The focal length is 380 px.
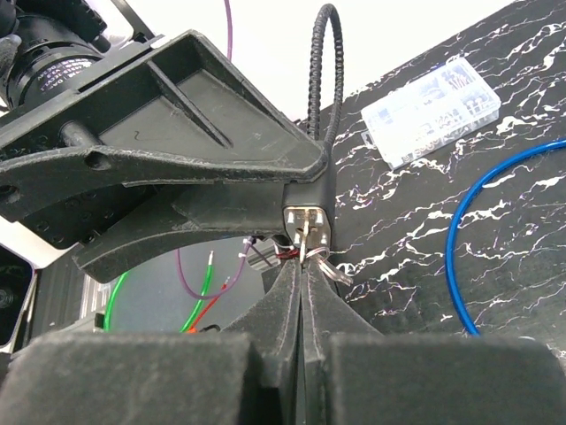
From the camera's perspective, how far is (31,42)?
198 millimetres

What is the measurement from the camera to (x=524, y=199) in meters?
0.527

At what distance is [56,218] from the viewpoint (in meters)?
0.168

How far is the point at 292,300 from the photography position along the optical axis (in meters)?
0.099

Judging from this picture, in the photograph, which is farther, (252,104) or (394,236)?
(394,236)

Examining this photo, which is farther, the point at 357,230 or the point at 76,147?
the point at 357,230

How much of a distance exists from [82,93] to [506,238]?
0.539 meters

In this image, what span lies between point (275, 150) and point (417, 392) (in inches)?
4.63

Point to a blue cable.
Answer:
(470, 194)

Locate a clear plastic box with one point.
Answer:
[431, 111]

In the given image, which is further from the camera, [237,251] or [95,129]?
[237,251]

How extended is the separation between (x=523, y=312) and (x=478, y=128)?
0.308 metres

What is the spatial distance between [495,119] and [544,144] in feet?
0.293

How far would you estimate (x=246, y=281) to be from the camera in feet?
2.302

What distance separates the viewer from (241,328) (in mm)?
81

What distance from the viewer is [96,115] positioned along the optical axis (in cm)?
15.1

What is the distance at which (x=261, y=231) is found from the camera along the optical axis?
17.1 cm

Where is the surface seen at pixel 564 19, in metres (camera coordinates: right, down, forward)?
(0.494, -0.337, 0.638)

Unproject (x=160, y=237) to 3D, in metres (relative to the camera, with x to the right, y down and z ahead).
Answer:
(-0.056, 0.012, 0.182)
